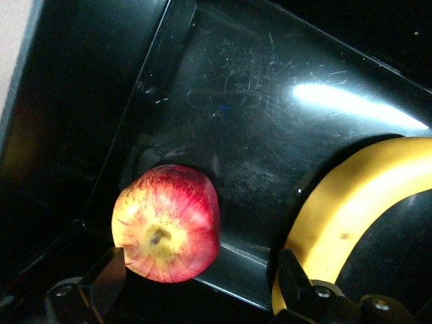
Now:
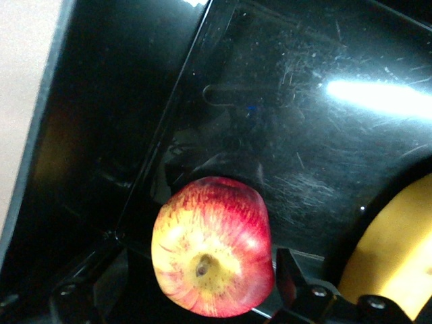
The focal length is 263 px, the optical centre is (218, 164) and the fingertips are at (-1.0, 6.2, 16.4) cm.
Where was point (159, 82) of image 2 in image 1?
[119, 80]
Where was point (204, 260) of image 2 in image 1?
[157, 232]
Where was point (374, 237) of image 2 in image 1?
[305, 214]
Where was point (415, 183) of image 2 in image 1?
[336, 168]
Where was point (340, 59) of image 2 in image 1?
[274, 64]
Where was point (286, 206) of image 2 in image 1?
[235, 191]
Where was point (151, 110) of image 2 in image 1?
[112, 106]
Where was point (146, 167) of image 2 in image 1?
[109, 159]
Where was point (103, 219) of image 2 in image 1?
[69, 207]
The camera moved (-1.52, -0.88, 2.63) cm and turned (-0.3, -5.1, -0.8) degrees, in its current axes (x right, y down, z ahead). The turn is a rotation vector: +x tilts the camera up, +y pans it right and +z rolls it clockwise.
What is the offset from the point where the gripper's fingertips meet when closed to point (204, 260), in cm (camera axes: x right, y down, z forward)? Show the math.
Same point in image 1: (157, 232)
Lens distortion: small
Corrected for the turn = (157, 232) rotated by (0.3, 5.1, 0.8) degrees = (180, 229)
Disparity in y = 229 - 260 = -31 px
Pixels from centre = 229 - 164 = 65 px
Depth = (focal length · move down - pixels from centre · move ahead) / disparity = (263 · (-0.88) - 65 · 2.63) / (-31) = (-231.44 - 170.95) / (-31) = -402.39 / (-31) = 13.0 cm
Right of the camera = (x - centre x) · depth / focal length = (204 - 218) · 13.0 / 263 = -0.7 cm
Down from the camera = (y - centre y) · depth / focal length = (260 - 164) · 13.0 / 263 = 4.7 cm
From the fingertips = (right, down, depth) - fingertips = (-0.7, 4.7, 13.0) - (-1.0, 6.2, 16.4) = (0.3, -1.5, -3.4) cm
If I closed now, would that point be between the fingertips? maybe
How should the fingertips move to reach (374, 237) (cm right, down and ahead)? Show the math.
Same point in image 1: (305, 214)
Lens distortion: small
Corrected for the turn = (305, 214) rotated by (0.3, 5.1, 0.8) degrees = (331, 216)
Disparity in x = 331 - 374 = -43 px
Pixels from centre = 331 - 218 = 113 px
Depth = (focal length · move right - pixels from centre · move ahead) / disparity = (263 · (-1.52) - 113 · 2.63) / (-43) = (-399.76 - 297.19) / (-43) = -696.95 / (-43) = 16.2 cm
Right of the camera = (x - centre x) · depth / focal length = (374 - 218) · 16.2 / 263 = 9.6 cm
Down from the camera = (y - centre y) · depth / focal length = (237 - 164) · 16.2 / 263 = 4.5 cm
From the fingertips = (right, down, depth) - fingertips = (9.6, 4.5, 16.2) - (-1.0, 6.2, 16.4) = (10.6, -1.7, -0.2) cm
If I closed now, would that point be between the fingertips? no
